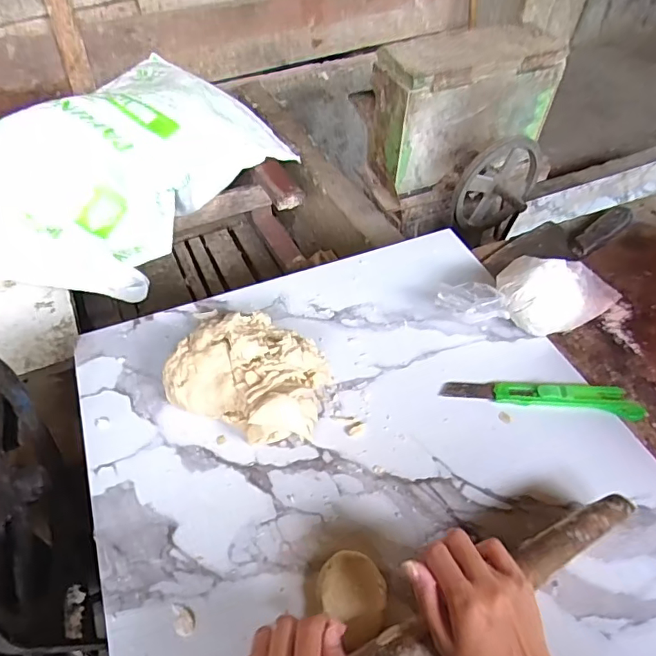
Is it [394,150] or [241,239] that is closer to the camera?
[394,150]

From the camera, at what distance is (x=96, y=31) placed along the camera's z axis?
49.62 inches

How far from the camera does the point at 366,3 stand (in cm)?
158.3

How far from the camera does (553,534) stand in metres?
0.397

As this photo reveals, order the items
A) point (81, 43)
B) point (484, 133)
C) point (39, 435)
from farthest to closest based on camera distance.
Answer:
1. point (81, 43)
2. point (484, 133)
3. point (39, 435)

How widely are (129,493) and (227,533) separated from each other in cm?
10.0

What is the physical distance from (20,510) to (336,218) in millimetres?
805

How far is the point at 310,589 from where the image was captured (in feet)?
1.335

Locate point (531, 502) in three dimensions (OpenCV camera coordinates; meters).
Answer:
(0.181, 0.155, 0.455)

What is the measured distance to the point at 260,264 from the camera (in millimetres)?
1211

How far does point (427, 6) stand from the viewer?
1689 mm

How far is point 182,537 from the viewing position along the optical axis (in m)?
0.440

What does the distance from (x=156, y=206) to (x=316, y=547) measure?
0.722 m

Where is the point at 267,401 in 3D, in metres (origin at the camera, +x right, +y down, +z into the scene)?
(-0.054, 0.065, 0.459)

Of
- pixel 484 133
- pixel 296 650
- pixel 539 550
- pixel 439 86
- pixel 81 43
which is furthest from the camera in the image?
pixel 81 43

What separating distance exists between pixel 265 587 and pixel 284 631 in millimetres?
79

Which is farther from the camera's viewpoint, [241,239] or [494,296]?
[241,239]

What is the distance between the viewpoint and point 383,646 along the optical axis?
0.356 m

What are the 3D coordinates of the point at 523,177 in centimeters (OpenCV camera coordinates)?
(40.2, -30.9, 105.4)

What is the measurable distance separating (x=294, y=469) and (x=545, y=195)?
1.740 m

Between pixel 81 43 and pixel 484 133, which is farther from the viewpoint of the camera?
pixel 81 43

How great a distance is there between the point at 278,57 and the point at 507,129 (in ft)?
2.717

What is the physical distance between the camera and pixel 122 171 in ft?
3.023
